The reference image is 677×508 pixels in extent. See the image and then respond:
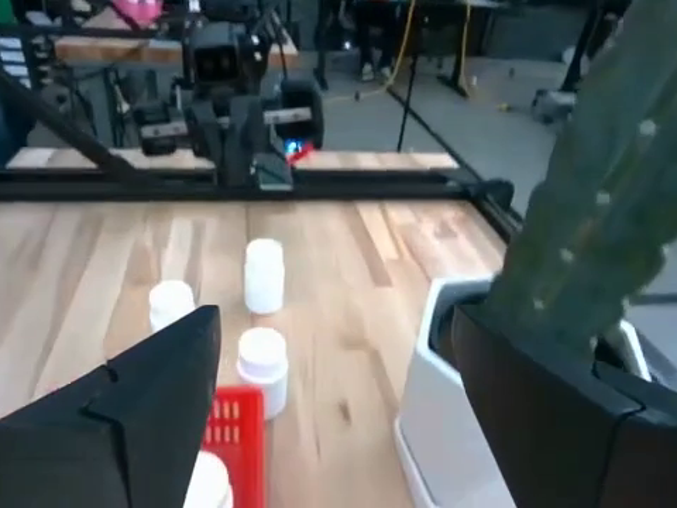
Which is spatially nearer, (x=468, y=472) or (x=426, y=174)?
(x=468, y=472)

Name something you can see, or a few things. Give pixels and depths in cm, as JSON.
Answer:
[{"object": "cactus", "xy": [626, 155], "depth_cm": 19.5}]

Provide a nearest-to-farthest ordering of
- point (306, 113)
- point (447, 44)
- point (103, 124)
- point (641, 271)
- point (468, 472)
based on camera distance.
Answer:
point (641, 271) < point (468, 472) < point (306, 113) < point (103, 124) < point (447, 44)

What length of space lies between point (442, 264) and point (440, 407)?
1.073ft

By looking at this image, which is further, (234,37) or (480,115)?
(480,115)

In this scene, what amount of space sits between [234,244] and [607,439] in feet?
1.757

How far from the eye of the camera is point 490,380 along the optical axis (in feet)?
0.307

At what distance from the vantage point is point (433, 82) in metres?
4.243

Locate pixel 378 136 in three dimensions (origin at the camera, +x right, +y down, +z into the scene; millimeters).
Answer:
(266, -801, 3149)

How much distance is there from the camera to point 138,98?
1.413 ft

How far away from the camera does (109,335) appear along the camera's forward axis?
0.426 metres

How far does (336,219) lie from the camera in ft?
2.122

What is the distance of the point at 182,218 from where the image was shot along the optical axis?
60.6 cm

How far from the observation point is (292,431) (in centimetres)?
37.1

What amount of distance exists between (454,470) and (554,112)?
4.026m

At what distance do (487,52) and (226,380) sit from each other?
4.770 metres

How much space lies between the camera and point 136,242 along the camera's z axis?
21.79 inches

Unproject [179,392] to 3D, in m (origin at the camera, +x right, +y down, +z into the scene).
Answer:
(-0.027, 0.024, 0.076)
